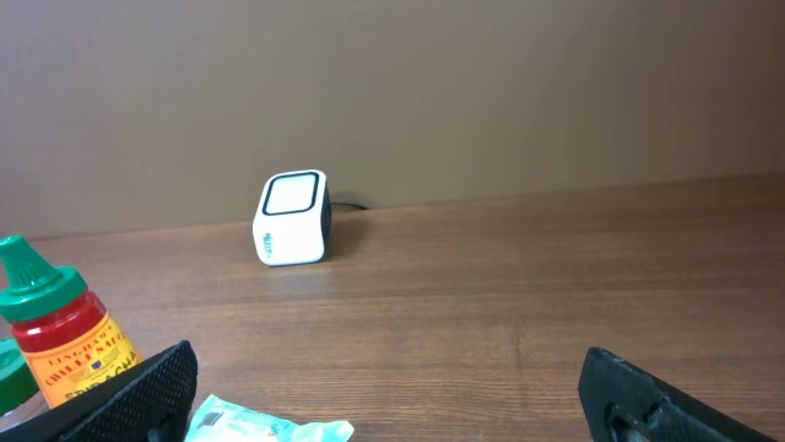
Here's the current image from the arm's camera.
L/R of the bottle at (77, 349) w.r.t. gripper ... Left.
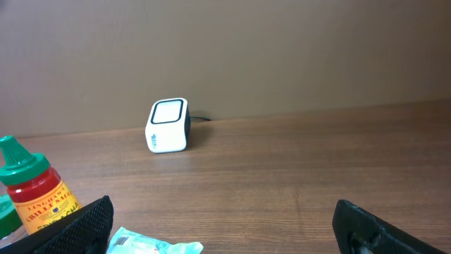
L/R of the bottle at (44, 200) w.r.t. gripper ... Left.
